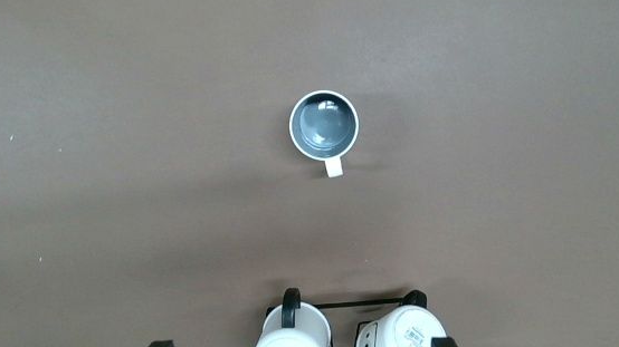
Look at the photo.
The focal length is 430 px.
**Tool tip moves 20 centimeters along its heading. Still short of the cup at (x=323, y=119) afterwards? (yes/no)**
Yes.

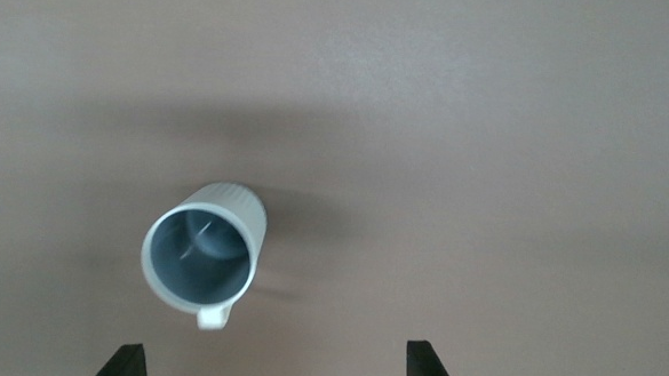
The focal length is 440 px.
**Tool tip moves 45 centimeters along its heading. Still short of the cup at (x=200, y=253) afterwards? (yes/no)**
No.

